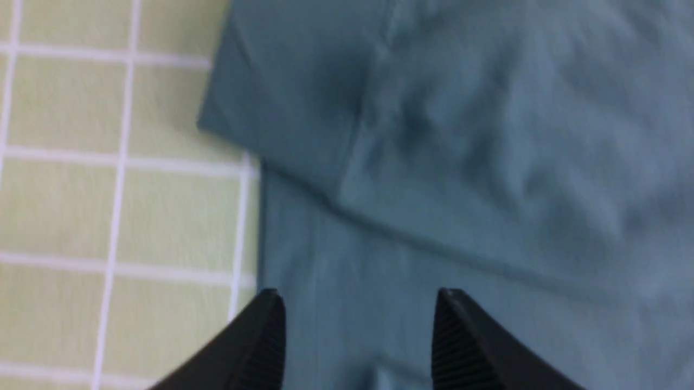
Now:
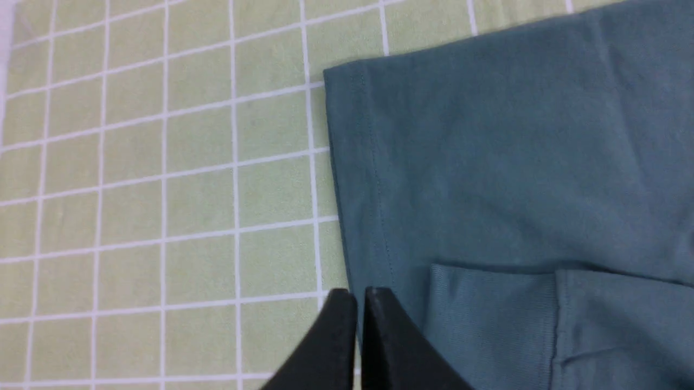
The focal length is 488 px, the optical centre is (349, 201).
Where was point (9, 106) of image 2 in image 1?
out of view
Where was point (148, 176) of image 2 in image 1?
out of view
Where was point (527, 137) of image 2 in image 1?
[540, 230]
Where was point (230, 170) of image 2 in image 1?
[117, 169]
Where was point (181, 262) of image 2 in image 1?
[13, 294]
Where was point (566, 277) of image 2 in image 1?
out of view
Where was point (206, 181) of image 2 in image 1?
[76, 176]
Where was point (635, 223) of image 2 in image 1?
[639, 370]
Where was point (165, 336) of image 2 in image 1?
out of view
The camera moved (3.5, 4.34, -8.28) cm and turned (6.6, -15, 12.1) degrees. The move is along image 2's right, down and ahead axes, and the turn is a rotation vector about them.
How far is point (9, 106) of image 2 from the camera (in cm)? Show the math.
In image 1: out of view, so can't triangulate
Depth by eye ≈ 36.1 cm
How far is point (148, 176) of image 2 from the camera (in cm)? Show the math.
In image 1: out of view, so can't triangulate
Depth by eye ≈ 31.1 cm
